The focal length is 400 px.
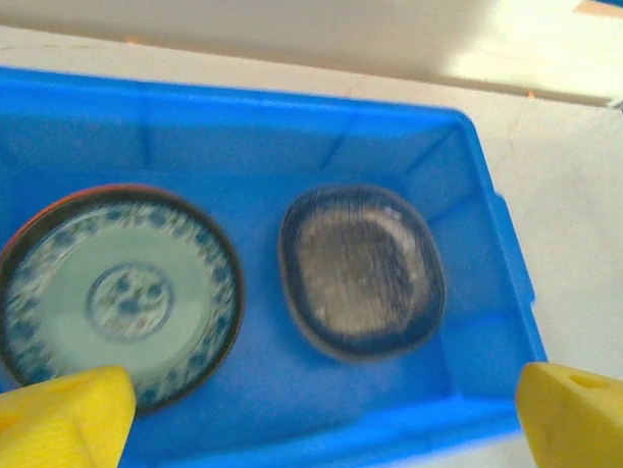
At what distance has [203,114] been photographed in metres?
0.270

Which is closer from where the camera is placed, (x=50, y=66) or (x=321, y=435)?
(x=321, y=435)

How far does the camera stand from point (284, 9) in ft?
1.240

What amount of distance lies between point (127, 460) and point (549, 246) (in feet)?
1.472

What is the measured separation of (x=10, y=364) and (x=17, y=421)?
0.202 m

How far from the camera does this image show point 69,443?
7.3 cm

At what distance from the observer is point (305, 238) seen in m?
0.327

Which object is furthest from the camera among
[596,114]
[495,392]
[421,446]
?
[596,114]

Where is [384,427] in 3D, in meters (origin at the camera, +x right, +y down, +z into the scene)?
(0.050, 0.133, 0.272)

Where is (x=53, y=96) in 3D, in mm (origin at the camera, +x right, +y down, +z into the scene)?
(-151, -81, 236)

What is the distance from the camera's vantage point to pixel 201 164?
1.069ft

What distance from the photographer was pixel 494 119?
0.490m

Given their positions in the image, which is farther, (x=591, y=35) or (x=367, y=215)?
(x=591, y=35)

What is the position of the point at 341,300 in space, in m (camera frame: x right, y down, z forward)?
(0.024, 0.053, 0.322)

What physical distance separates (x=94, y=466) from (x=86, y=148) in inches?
10.04

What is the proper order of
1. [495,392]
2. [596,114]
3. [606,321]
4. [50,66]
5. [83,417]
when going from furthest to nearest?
[596,114]
[606,321]
[50,66]
[495,392]
[83,417]

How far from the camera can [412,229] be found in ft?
1.170

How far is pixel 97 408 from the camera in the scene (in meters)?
0.082

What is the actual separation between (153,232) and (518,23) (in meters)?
0.432

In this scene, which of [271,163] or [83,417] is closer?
[83,417]

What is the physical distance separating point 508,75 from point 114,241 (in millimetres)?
499

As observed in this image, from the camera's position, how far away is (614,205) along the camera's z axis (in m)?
0.506

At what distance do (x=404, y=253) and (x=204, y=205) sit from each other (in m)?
0.176
